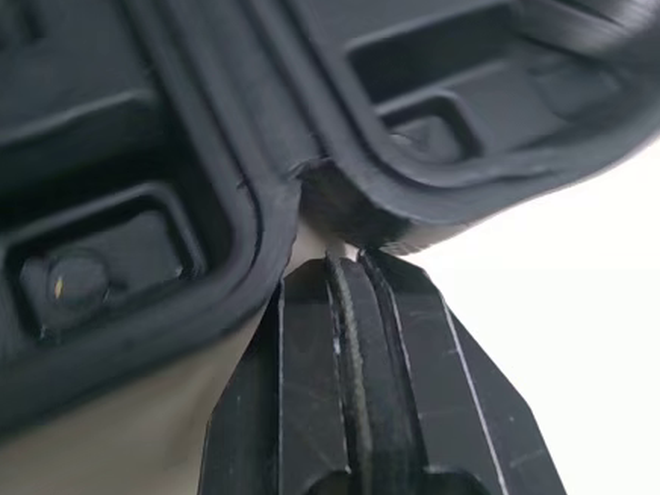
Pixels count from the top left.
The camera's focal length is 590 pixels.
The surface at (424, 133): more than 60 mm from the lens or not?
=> Yes
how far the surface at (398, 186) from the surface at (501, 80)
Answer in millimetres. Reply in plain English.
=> ~41 mm
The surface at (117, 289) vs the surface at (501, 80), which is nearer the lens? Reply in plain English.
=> The surface at (117, 289) is in front.
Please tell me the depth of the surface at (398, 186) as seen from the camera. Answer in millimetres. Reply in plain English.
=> 85 mm, roughly.
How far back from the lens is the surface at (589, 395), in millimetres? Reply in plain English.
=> Approximately 109 mm.
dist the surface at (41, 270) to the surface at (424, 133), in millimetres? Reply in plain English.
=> That's roughly 66 mm.
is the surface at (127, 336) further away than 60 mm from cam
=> Yes
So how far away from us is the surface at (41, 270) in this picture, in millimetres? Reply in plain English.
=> I'd say 87 mm.
